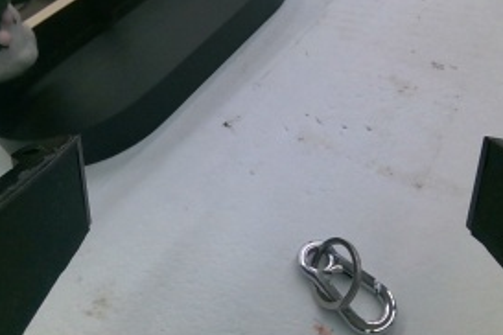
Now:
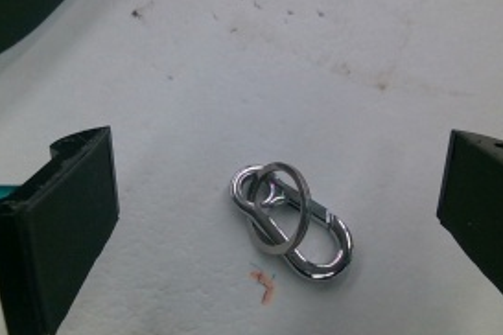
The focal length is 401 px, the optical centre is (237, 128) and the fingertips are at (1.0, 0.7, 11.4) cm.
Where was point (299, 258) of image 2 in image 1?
[353, 314]
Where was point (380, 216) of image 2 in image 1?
[419, 288]
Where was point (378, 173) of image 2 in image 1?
[417, 253]
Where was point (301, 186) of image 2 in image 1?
[354, 258]
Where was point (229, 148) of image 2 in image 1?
[297, 227]
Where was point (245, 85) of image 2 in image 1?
[310, 180]
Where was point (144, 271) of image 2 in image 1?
[230, 318]
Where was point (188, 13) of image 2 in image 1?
[266, 125]
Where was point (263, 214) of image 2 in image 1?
[324, 278]
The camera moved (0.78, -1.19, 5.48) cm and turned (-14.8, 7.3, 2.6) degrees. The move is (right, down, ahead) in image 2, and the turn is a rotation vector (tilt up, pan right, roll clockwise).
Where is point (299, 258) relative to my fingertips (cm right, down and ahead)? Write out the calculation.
In image 1: (353, 314)
Lens distortion: small
Corrected for the turn = (353, 314) rotated by (14.8, -7.3, -2.6) degrees = (298, 192)
Parallax in y = 192 - 258 = -66 px
Pixels from centre = 192 - 128 = 64 px
Depth = (focal length * move down - pixels from centre * move ahead) / parallax = (401 * (-1.19) - 64 * 5.48) / (-66) = (-477.19 - 350.72) / (-66) = -827.91 / (-66) = 12.5 cm
Right of the camera = (x - centre x) * depth / focal length = (299 - 237) * 12.5 / 401 = 1.9 cm
Down from the camera = (y - centre y) * depth / focal length = (258 - 128) * 12.5 / 401 = 4.1 cm
Offset = (right, down, depth) - fingertips = (1.9, 4.1, 12.5) - (1.0, 0.7, 11.4) = (0.9, 3.4, 1.1) cm
Would the fingertips close on that exact spot? no
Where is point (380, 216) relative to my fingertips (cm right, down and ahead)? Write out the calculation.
In image 1: (419, 288)
Lens distortion: small
Corrected for the turn = (419, 288) rotated by (14.8, -7.3, -2.6) degrees = (355, 166)
Parallax in y = 166 - 216 = -50 px
Pixels from centre = 166 - 128 = 38 px
Depth = (focal length * move down - pixels from centre * move ahead) / parallax = (401 * (-1.19) - 38 * 5.48) / (-50) = (-477.19 - 208.24) / (-50) = -685.43 / (-50) = 13.7 cm
Right of the camera = (x - centre x) * depth / focal length = (380 - 237) * 13.7 / 401 = 4.9 cm
Down from the camera = (y - centre y) * depth / focal length = (216 - 128) * 13.7 / 401 = 3.0 cm
Offset = (right, down, depth) - fingertips = (4.9, 3.0, 13.7) - (1.0, 0.7, 11.4) = (3.9, 2.3, 2.3) cm
Would the fingertips close on that exact spot? no
